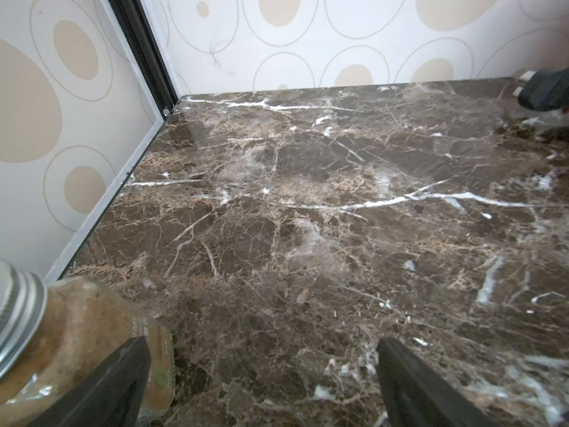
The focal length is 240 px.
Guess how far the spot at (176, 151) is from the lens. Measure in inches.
It's 11.6 inches away.
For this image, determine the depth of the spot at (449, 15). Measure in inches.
Approximately 13.1 inches.
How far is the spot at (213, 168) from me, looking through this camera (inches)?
Around 10.6 inches.
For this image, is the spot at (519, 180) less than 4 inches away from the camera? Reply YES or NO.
NO
